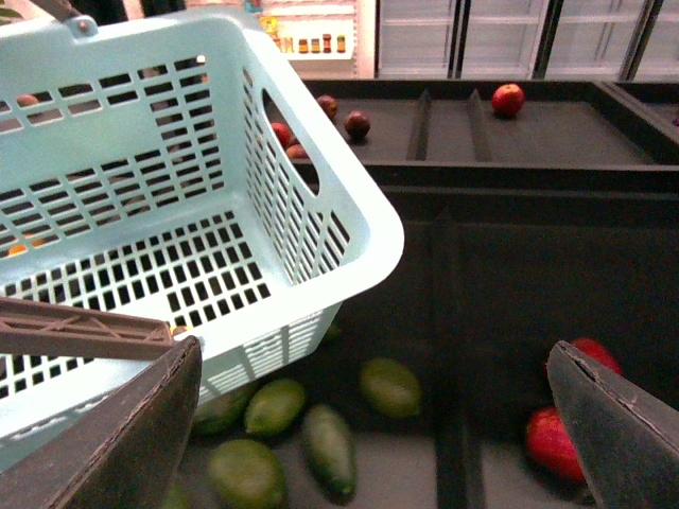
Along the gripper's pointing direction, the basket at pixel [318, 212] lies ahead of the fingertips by 19.6cm.
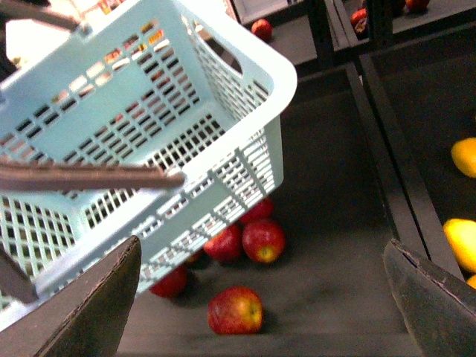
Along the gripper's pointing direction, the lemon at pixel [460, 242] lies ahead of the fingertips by 24.0cm.
